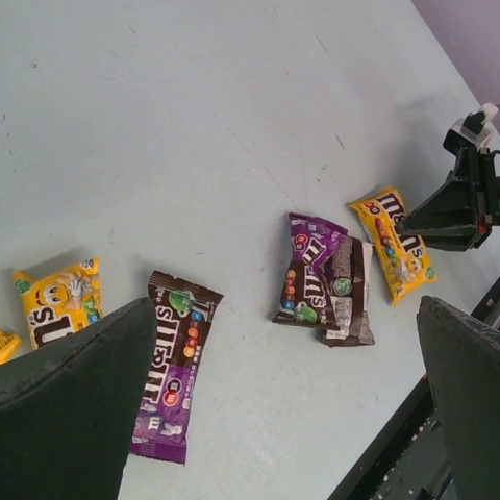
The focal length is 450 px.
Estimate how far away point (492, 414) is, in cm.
9.4
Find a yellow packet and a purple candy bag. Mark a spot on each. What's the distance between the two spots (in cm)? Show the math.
Yellow packet: at (403, 255), depth ≈ 49.2 cm
Purple candy bag: at (185, 301), depth ≈ 36.6 cm
Gap in the image plane ≈ 21.3 cm
Depth gap = 49.2 - 36.6 = 12.6 cm
Straight-line distance = √(gap in the image plane² + depth gap²) = √(21.3² + 12.6²) = 24.7 cm
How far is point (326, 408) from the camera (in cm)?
42.1
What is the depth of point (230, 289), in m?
0.409
